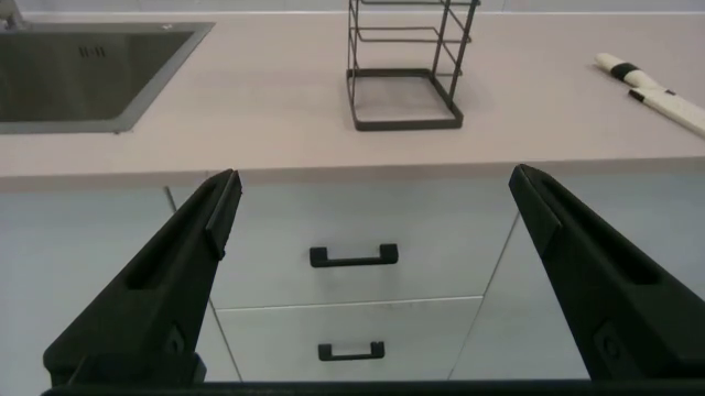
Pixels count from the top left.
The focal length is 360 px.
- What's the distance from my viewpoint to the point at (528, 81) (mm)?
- approximately 507 millimetres
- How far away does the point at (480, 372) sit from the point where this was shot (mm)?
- approximately 670 millimetres
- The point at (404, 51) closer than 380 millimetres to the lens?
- no
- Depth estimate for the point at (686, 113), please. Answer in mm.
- approximately 421 millimetres
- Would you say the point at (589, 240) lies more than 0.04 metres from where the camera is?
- yes
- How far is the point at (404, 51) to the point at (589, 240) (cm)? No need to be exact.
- approximately 58 centimetres
